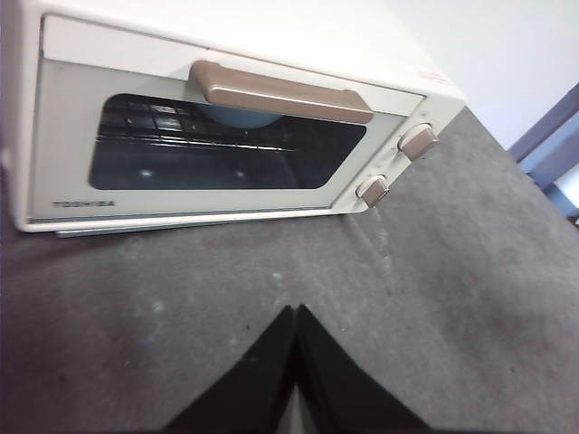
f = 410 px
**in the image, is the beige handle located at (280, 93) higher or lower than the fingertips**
The beige handle located at (280, 93) is higher in the image.

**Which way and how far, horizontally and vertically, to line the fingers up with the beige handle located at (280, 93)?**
1.1 cm to the left and 5.4 cm up should do it.

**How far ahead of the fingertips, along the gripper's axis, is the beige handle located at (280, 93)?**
Approximately 16.5 cm.

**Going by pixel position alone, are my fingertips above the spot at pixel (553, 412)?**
Yes.

